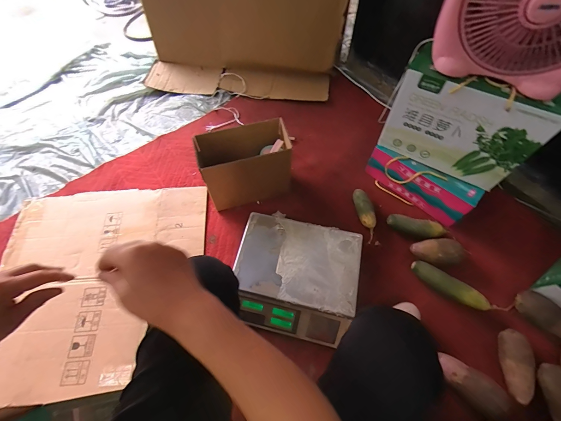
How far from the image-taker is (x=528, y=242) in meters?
0.95

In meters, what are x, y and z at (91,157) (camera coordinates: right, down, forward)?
(-0.758, -0.213, 1.079)

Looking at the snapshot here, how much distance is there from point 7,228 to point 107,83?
0.79 m

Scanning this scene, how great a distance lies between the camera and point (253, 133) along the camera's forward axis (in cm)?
83.6

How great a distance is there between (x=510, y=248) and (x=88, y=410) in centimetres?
133.4

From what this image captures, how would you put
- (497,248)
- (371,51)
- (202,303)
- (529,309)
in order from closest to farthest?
(202,303)
(529,309)
(497,248)
(371,51)

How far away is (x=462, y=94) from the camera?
25.44 inches

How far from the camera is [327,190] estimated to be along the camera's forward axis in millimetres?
1009

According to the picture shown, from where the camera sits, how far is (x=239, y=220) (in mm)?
922

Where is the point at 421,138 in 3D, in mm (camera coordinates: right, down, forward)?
(415, -212, 791)

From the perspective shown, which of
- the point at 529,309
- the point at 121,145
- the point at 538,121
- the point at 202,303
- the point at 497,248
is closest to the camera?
the point at 202,303

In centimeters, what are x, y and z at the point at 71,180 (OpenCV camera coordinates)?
(-80.4, -11.6, 103.9)

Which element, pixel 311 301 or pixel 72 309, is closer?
pixel 311 301

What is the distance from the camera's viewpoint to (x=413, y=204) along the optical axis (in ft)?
3.03

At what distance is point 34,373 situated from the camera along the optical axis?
71.1cm

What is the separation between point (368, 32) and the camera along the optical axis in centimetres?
120.1

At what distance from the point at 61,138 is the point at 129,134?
0.29 meters

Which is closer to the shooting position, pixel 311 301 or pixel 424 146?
pixel 311 301

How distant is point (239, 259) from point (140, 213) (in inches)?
17.39

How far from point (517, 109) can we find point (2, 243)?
61.84 inches

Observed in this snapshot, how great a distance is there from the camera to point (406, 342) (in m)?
0.39

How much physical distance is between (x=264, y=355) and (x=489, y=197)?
45.79 inches
